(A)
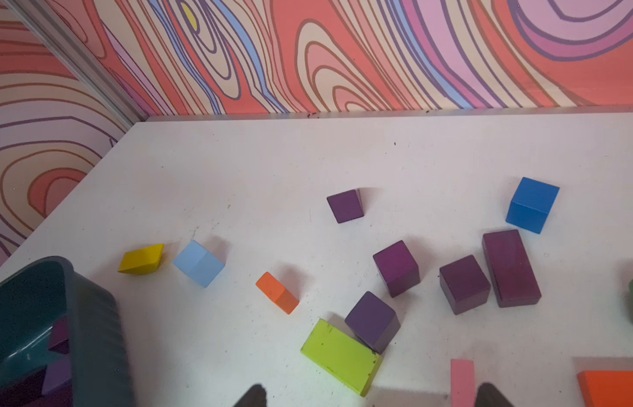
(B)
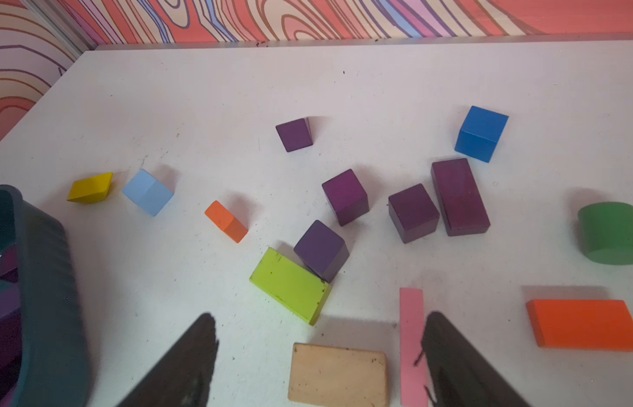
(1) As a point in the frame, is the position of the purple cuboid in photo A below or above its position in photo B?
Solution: below
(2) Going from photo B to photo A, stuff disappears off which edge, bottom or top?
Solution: bottom
